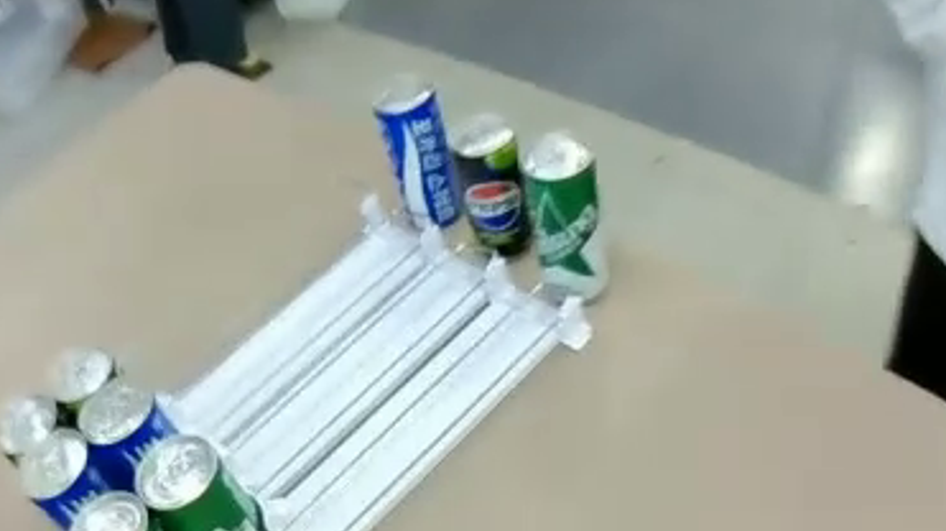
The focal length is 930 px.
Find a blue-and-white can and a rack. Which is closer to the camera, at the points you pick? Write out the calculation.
Blue-and-white can: at (121, 422), depth ~ 56.4 cm
Rack: at (358, 386), depth ~ 71.2 cm
Compare the depths: 56.4 < 71.2
Closer to the camera: blue-and-white can
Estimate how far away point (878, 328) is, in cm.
164.0
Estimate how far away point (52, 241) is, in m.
0.974
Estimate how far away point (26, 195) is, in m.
1.059
